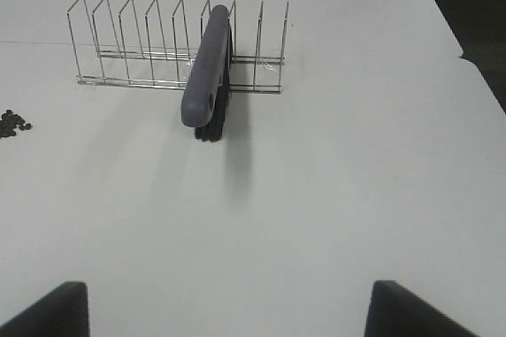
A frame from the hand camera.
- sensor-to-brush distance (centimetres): 45
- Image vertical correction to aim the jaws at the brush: up
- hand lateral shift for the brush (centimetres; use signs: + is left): 1
